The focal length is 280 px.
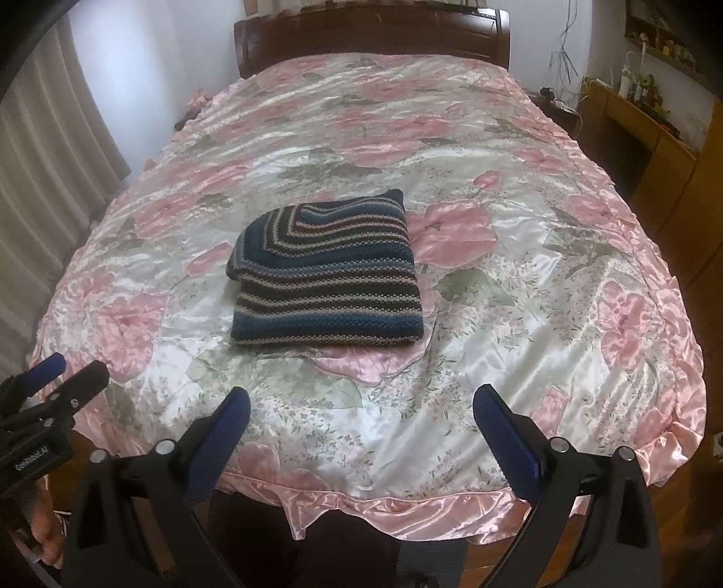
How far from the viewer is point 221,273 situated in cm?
44.5

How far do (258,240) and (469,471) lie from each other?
1.380ft

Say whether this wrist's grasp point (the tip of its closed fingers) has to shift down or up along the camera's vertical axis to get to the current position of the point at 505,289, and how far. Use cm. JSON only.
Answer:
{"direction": "up", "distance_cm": 6.3}

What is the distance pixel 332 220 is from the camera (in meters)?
0.425

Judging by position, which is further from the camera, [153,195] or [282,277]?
[153,195]

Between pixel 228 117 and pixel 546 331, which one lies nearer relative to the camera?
pixel 546 331

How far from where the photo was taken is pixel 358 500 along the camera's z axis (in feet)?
0.890

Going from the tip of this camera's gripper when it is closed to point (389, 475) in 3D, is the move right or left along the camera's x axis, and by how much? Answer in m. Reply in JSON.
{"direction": "right", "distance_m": 0.032}

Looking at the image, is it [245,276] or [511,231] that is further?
[511,231]

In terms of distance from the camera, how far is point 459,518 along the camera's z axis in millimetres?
243

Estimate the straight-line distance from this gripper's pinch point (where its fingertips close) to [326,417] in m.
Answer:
0.211

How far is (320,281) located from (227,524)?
0.370m

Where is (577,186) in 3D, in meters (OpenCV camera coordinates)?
(0.549, -0.307, 0.492)

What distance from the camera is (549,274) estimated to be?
0.372 metres

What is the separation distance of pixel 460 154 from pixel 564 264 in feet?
1.268

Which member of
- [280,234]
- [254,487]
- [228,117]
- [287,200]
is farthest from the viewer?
[228,117]

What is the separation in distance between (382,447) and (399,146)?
693 millimetres

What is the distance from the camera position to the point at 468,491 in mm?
257

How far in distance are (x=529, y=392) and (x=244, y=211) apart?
629 mm

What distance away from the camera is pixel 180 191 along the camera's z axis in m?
0.630

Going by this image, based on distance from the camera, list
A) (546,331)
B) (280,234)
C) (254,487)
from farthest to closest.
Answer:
(280,234) > (546,331) > (254,487)

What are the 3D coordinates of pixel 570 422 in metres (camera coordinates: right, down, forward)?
(0.270, 0.148, 0.258)

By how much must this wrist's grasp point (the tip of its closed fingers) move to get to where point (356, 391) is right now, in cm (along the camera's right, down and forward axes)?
(-0.6, 6.5, 19.8)

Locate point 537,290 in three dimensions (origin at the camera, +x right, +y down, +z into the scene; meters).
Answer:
(0.270, -0.026, 0.361)

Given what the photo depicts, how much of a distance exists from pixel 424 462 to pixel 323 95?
4.229 ft

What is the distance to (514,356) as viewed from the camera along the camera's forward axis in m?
0.317

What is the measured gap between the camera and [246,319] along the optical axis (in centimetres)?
33.2
